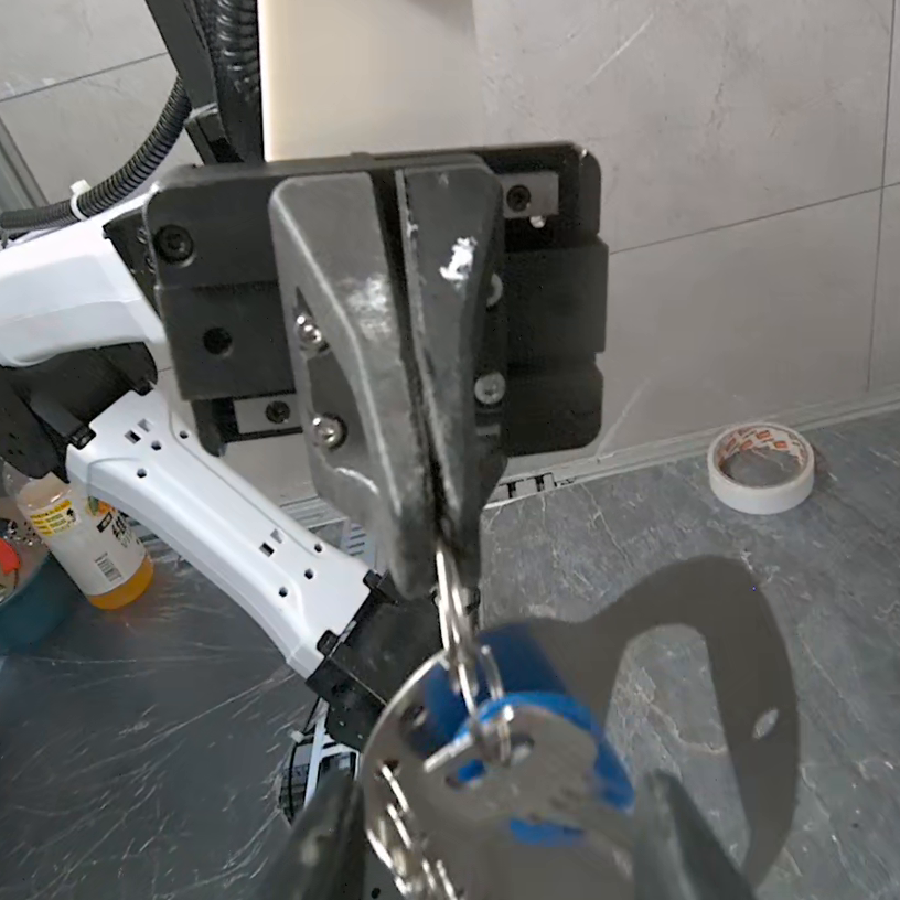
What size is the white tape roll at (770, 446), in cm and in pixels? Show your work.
Real size ≈ 9.2 cm
Edges: (707, 469), (814, 469)
Size in the image = 814 − 707 = 107 px
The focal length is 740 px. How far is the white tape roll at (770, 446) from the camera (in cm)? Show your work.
Depth = focal length × real size / size in the image = 740 × 9.2 / 107 = 63.6 cm
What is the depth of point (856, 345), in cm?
77.4
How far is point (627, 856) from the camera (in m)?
0.107
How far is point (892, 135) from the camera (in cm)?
66.4
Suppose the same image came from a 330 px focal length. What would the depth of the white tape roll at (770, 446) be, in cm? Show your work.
Depth = focal length × real size / size in the image = 330 × 9.2 / 107 = 28.4 cm
